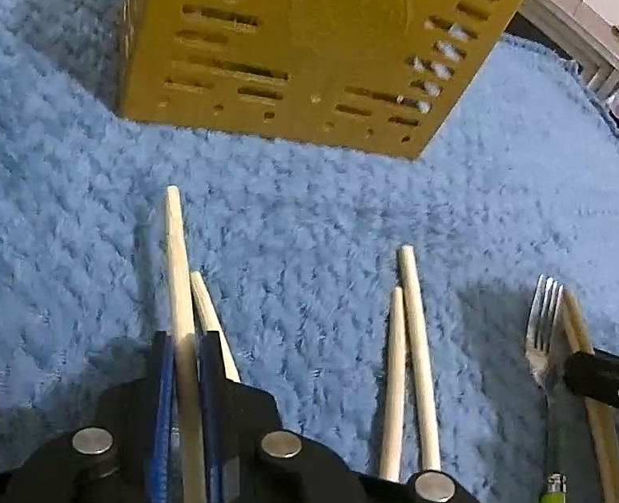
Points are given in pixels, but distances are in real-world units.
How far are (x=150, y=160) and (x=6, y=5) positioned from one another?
0.13 metres

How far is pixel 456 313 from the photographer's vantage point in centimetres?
20.2

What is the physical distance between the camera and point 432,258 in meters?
0.21

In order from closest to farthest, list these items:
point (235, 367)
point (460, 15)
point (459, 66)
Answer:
point (235, 367)
point (460, 15)
point (459, 66)

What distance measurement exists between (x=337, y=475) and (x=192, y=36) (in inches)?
5.85

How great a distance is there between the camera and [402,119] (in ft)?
0.75

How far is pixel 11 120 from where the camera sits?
0.517ft

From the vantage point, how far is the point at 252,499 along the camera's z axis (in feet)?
0.24

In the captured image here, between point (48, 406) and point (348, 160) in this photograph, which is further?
point (348, 160)

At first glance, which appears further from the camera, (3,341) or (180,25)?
(180,25)

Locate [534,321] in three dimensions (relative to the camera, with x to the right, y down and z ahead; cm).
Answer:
(11.2, 3.4, 22.3)

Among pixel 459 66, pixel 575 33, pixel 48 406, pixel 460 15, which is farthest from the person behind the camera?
pixel 575 33

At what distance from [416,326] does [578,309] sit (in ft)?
0.36

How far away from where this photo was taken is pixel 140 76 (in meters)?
0.17

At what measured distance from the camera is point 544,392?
0.20 meters

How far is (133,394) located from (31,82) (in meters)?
0.15

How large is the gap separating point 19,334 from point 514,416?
7.27 inches

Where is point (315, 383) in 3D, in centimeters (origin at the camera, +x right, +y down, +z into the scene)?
(0.3, 4.2, 15.5)

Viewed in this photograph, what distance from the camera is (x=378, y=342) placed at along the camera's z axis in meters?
0.17

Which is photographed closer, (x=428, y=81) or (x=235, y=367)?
(x=235, y=367)

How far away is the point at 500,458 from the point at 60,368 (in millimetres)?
159

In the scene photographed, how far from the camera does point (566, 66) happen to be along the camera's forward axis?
0.52 meters

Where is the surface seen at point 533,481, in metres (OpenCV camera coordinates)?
(0.097, 0.091, 0.172)
